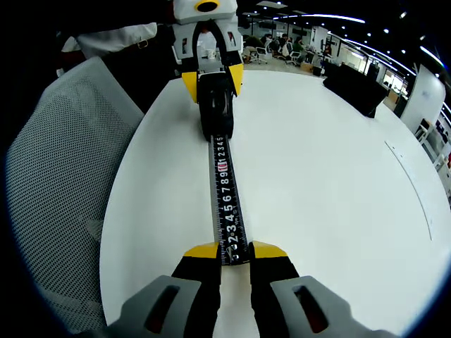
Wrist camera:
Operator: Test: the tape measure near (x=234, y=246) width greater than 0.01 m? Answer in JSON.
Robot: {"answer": true}
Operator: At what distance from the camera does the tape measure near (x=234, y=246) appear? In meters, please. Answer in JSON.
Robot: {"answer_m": 0.110}
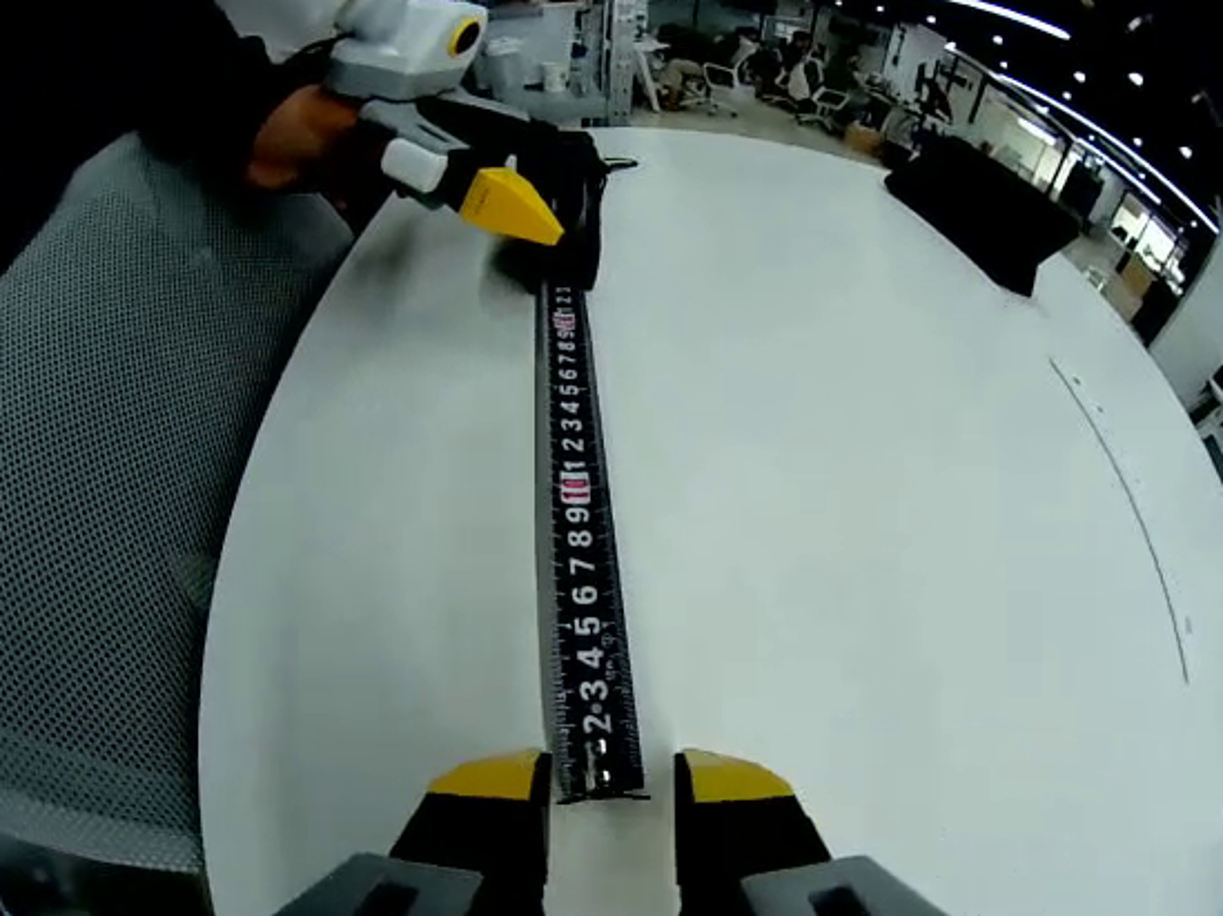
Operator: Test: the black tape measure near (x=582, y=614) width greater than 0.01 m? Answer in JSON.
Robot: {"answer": true}
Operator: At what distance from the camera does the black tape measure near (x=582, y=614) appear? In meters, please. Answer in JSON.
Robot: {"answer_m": 0.140}
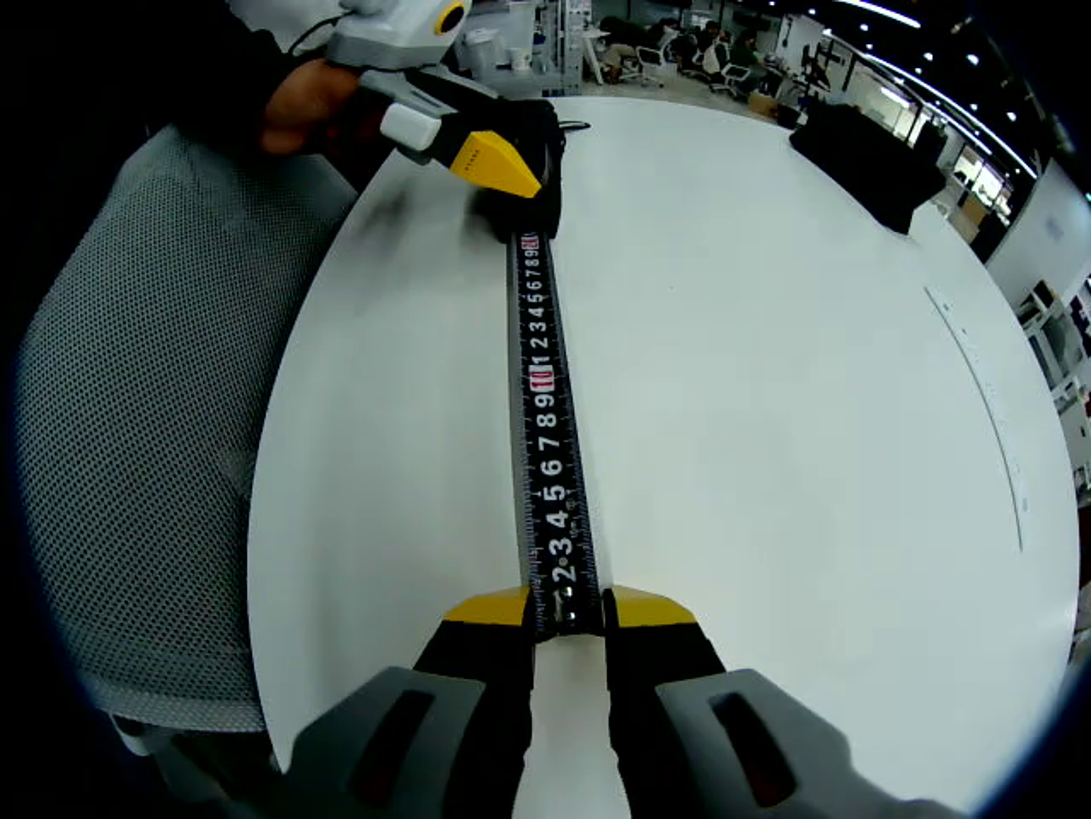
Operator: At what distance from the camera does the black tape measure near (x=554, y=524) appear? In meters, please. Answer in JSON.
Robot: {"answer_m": 0.120}
